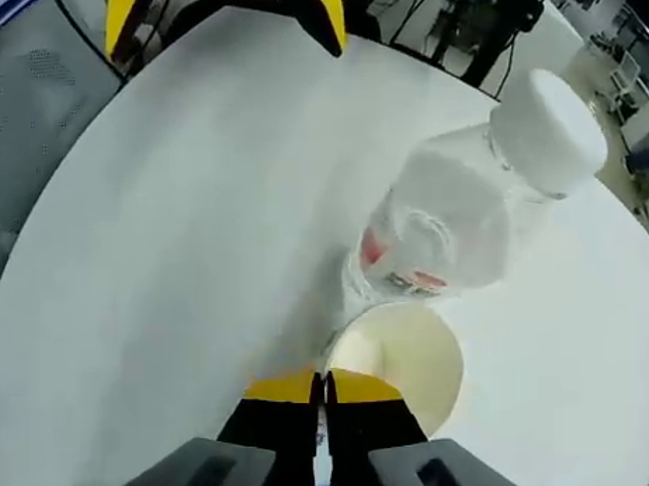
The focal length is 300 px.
Which is closer: the surface at (174,422), the surface at (264,113)?
the surface at (174,422)
Which of the surface at (371,268) and the surface at (149,238) is the camera farther from?
the surface at (149,238)
Would you say the surface at (87,337) sits under 30 cm away from the camera?
yes
What depth would a depth sensor at the camera report for the surface at (483,399)?
19.1 cm
